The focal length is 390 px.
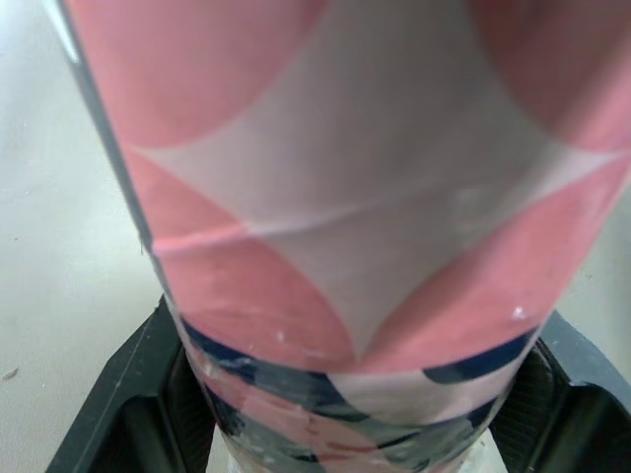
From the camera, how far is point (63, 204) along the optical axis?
0.403ft

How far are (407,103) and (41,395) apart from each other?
11.7 centimetres

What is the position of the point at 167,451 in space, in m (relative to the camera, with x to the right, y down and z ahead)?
(-0.025, 0.036, 0.065)

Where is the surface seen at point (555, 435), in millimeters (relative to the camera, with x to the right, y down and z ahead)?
(39, 33, 63)

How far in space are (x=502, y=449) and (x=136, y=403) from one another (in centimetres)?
6.8

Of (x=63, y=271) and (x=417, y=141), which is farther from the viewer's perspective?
(x=63, y=271)

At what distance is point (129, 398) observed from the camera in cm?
5.9

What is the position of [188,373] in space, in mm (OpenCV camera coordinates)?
(-22, 24, 67)

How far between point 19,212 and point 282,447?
0.378 ft

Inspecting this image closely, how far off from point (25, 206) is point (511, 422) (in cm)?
14.6

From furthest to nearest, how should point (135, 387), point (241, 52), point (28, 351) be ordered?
point (28, 351) > point (135, 387) > point (241, 52)

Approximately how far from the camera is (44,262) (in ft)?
0.379

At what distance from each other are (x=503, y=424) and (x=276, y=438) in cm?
4.4

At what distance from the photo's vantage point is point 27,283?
0.371 feet

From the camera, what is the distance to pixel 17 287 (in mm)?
112

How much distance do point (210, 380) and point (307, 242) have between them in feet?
0.102

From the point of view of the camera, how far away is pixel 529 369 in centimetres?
6.5

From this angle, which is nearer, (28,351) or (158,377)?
(158,377)

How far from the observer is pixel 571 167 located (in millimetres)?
51

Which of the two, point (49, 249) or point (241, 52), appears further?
point (49, 249)

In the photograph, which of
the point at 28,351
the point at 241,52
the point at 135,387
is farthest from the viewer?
the point at 28,351

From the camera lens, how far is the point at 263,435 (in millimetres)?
61

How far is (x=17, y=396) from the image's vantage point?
0.333 ft
